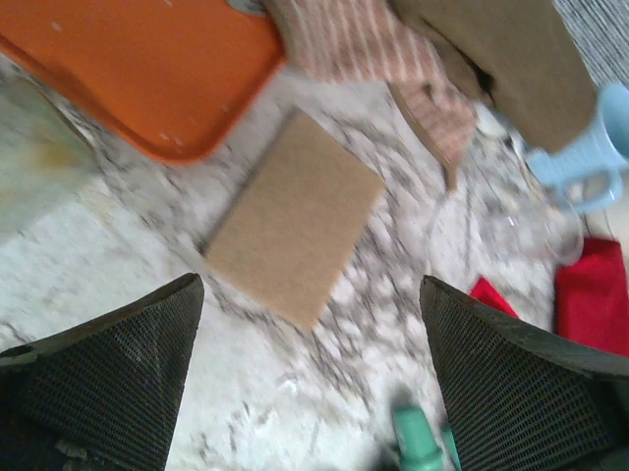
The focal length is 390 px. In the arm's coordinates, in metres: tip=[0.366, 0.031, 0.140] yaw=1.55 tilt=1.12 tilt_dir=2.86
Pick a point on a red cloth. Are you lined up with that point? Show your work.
Red cloth: pixel (591, 288)
Going straight down, the gripper lands at: (214, 293)
Error right in the image ≈ 0.421 m
Error up in the image ≈ 0.010 m
Image right, in the arm's axes = (cos(yaw), sin(yaw)) = (cos(1.55), sin(1.55)) = (0.021, 1.000)
Image up, in the arm's axes = (-sin(yaw), cos(yaw)) = (-1.000, 0.021)
Move = error right * image right + error up * image up = 0.421 * (0.021, 1.000) + 0.010 * (-1.000, 0.021) = (-0.001, 0.421) m
Target = tip + move = (0.366, 0.031) + (-0.001, 0.421) = (0.365, 0.452) m
Length of the move = sqrt((-0.001)^2 + 0.421^2) = 0.421 m
Lined up (within 0.02 m)? 0.421 >= 0.02, so no
